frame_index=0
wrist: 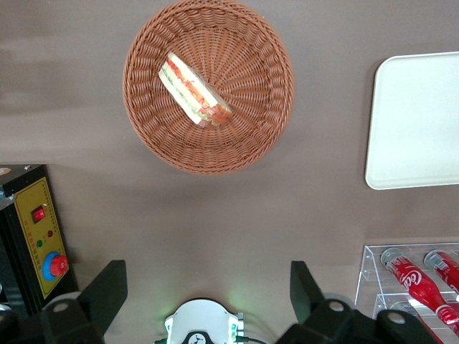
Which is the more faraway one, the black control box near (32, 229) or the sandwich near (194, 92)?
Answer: black control box
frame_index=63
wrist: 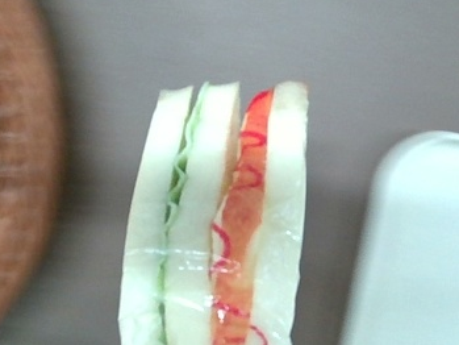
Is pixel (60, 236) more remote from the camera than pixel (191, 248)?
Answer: Yes.
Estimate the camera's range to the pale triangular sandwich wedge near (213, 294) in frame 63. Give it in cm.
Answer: 12.2
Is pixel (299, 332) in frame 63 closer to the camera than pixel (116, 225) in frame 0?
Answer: Yes.
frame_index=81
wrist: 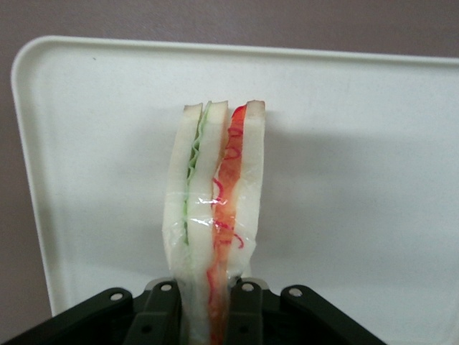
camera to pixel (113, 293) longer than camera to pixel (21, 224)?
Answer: No.
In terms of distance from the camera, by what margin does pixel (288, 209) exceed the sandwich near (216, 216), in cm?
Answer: 10.1
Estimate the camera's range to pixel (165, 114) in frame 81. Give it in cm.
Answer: 20.3
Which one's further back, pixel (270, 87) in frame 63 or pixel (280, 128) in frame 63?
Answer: pixel (270, 87) in frame 63
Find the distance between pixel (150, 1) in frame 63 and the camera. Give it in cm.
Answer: 28.1
